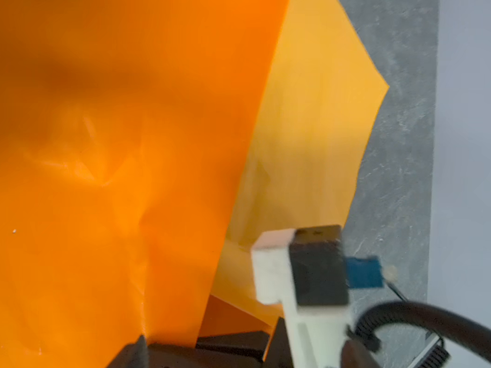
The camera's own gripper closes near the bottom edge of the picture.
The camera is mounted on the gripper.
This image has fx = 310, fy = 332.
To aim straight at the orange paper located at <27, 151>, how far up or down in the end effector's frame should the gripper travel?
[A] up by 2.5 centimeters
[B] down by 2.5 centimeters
A
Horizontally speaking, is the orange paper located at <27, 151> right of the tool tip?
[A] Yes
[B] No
B
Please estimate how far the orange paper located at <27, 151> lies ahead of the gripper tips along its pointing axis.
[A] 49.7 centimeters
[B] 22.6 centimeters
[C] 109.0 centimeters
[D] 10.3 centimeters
D
